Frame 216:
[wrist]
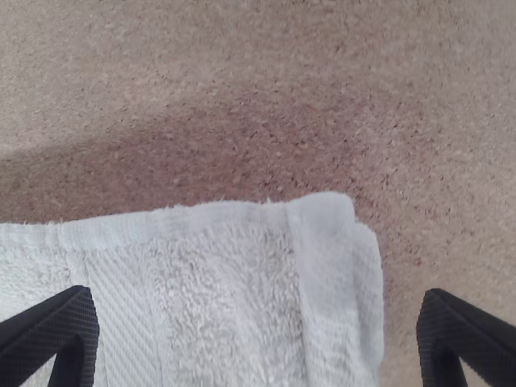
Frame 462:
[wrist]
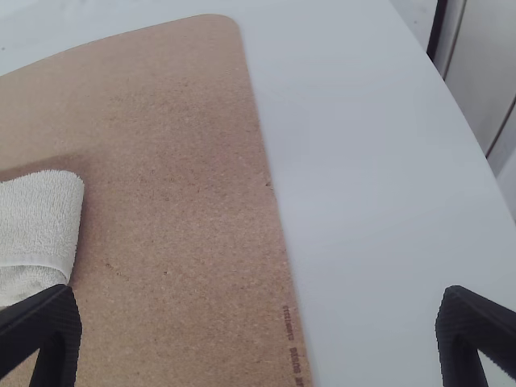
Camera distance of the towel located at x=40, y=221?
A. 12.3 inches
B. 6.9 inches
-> A. 12.3 inches
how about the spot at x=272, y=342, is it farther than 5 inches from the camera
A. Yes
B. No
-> A. Yes
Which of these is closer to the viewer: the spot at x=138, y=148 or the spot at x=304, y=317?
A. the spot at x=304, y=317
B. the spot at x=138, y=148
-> A. the spot at x=304, y=317
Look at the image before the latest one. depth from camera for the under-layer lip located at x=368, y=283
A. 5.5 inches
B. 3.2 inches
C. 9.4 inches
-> A. 5.5 inches
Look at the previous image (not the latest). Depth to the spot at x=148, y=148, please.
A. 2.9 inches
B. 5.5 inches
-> B. 5.5 inches
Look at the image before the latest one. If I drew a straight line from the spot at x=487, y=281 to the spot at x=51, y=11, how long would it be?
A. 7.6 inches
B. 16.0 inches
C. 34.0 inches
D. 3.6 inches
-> A. 7.6 inches
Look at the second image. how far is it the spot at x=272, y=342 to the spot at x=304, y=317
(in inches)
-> 1.1 inches
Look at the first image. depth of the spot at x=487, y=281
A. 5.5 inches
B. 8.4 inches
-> A. 5.5 inches
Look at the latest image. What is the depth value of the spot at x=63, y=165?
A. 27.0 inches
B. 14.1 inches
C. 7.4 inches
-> B. 14.1 inches
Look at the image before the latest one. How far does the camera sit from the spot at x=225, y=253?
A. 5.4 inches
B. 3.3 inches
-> A. 5.4 inches
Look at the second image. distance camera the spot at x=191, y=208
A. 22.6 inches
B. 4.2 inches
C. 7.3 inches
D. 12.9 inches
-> D. 12.9 inches
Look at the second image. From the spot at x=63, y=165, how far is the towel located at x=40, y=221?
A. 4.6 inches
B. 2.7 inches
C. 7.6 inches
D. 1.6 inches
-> B. 2.7 inches
